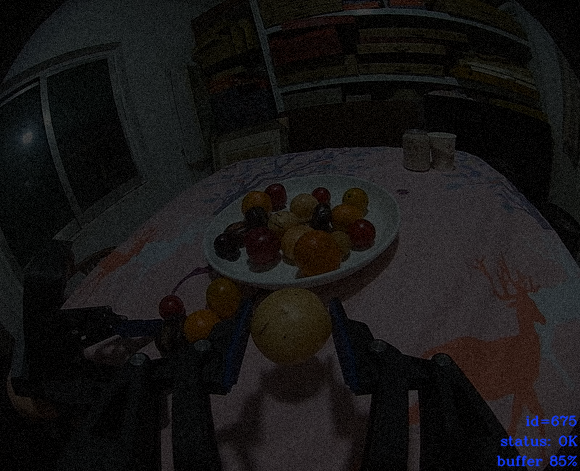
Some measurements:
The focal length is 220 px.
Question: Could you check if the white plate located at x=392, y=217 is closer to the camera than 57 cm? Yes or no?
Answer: Yes.

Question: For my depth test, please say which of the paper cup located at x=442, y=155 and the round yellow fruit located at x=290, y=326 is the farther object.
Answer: The paper cup.

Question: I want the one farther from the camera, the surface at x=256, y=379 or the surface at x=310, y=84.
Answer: The surface at x=310, y=84.

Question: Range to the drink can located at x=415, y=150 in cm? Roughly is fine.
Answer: 39 cm.

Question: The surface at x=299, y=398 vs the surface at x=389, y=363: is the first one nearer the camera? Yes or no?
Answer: No.

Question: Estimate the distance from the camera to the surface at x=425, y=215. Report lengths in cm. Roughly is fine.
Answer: 28 cm.

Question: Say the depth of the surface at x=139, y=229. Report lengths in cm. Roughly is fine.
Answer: 44 cm.

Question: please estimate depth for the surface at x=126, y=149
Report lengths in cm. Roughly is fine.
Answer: 107 cm.

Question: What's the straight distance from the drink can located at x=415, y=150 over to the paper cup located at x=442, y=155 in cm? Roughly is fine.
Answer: 7 cm.

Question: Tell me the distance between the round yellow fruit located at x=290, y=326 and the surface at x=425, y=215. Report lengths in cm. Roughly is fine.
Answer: 28 cm.

